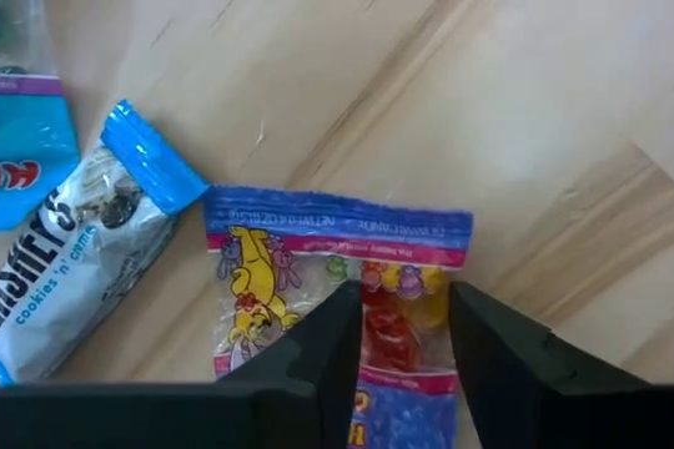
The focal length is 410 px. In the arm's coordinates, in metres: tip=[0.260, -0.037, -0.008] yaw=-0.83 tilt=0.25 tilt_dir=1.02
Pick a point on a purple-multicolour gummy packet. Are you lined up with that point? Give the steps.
Purple-multicolour gummy packet: pixel (340, 275)
Spot straight below the gripper: (406, 298)
Gap right in the picture: about -0.017 m
Gap up in the picture: about 0.008 m
Picture right, in the arm's axes = (cos(yaw), sin(yaw)) = (cos(-0.83), sin(-0.83)) = (0.675, -0.738)
Picture up, in the arm's axes = (-sin(yaw), cos(yaw)) = (0.738, 0.675)
Move = gap right * picture right + gap up * picture up = -0.017 * (0.675, -0.738) + 0.008 * (0.738, 0.675) = (-0.006, 0.018) m
Goal = tip + move = (0.260, -0.037) + (-0.006, 0.018) = (0.254, -0.019) m
Length of the move = sqrt((-0.006)^2 + 0.018^2) = 0.019 m
Lined up (within 0.02 m)? 0.019 < 0.02, so yes
